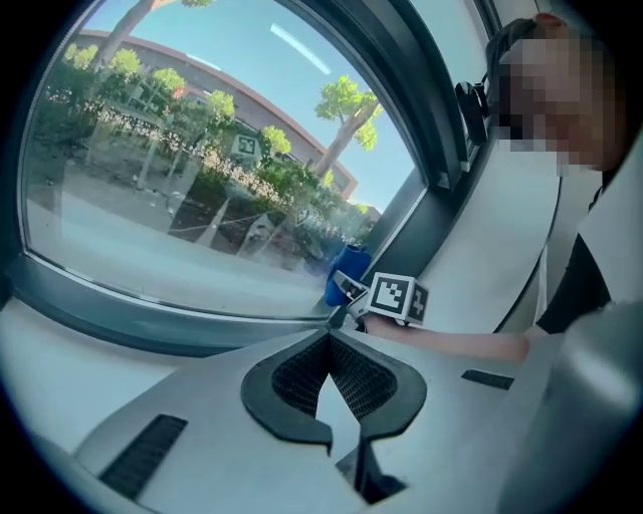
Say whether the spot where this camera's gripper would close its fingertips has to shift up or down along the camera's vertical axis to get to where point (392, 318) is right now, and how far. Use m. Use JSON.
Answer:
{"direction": "down", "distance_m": 0.050}

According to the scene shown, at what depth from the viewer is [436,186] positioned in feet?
1.223

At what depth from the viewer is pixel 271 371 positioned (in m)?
0.055

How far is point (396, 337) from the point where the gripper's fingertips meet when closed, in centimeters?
15.8

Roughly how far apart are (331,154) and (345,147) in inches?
1.33

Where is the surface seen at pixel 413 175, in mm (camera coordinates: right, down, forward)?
(258, -232, 375)

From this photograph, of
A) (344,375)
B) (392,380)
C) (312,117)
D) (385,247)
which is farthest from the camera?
(385,247)

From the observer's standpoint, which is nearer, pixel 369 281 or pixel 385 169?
pixel 385 169

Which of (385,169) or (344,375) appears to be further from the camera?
(385,169)

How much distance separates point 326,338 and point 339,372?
0.027m

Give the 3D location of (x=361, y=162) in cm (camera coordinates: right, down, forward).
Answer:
(8.2, -20.7, 30.3)

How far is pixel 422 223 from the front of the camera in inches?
15.42

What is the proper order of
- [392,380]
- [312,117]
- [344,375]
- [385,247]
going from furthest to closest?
1. [385,247]
2. [312,117]
3. [344,375]
4. [392,380]

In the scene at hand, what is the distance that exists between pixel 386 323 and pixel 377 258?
26.5 cm

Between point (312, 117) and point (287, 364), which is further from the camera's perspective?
point (312, 117)

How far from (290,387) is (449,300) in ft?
1.435

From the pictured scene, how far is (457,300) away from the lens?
0.312 metres

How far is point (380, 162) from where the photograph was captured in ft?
1.048

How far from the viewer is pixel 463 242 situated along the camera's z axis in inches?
12.95

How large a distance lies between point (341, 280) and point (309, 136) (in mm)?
285

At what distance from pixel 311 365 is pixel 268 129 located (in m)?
0.312

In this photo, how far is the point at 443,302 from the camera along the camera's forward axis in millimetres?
334

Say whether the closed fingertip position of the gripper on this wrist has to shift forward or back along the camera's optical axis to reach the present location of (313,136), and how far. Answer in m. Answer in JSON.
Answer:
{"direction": "forward", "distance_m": 0.122}

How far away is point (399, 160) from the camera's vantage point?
0.331 m

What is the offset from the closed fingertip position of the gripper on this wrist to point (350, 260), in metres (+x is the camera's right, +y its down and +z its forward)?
(0.048, -0.041, 0.219)

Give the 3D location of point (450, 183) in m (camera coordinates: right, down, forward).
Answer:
(0.340, -0.194, 0.318)

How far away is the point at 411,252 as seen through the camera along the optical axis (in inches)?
15.88
